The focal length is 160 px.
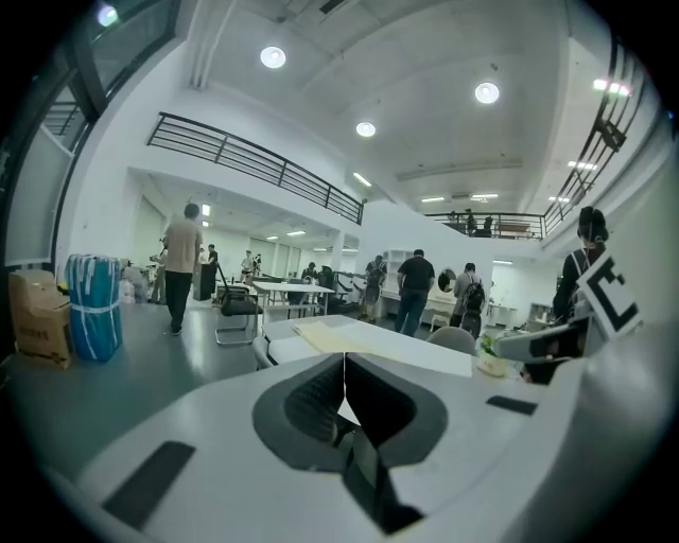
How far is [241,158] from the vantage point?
2886mm

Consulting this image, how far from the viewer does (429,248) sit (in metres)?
3.970

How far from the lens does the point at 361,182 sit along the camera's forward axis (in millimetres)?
7479

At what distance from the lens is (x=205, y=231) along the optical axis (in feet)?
17.816

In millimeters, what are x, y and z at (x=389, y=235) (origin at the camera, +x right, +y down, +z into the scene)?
(1470, -1127, 4803)

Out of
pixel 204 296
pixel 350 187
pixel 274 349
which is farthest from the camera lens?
pixel 350 187

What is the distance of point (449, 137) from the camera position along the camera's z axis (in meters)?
3.950

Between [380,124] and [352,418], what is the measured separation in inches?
263.98

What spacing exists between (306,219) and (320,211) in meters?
0.503

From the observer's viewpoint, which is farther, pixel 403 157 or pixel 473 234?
pixel 403 157

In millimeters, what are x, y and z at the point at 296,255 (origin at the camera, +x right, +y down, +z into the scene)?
(-2109, -787, 7174)

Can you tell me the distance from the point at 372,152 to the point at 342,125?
181.9 cm

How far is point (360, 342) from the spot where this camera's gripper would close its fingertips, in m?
0.733

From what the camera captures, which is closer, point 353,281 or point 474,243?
point 474,243

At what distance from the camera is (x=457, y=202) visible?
6.796 metres

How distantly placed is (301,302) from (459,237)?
4.003 metres

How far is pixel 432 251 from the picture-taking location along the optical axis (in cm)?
391.4

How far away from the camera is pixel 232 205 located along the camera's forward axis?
11.824 ft

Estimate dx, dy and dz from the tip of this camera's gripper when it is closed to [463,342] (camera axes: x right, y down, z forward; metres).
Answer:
(0.807, 0.420, 0.774)

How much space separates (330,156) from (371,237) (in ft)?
10.276

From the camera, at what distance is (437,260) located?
380.0 centimetres

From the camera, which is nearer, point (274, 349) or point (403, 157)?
point (274, 349)

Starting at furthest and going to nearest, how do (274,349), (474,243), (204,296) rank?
(204,296), (474,243), (274,349)

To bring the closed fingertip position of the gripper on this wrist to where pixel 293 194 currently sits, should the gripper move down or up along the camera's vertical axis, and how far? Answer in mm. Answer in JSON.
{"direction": "up", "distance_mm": 2058}

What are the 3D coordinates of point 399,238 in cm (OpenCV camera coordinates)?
(169.3, -101.7, 456.9)

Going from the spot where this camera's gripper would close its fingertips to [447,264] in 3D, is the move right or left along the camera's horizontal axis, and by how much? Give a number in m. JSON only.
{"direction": "right", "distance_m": 2.637}

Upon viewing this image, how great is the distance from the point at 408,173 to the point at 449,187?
2.161 metres
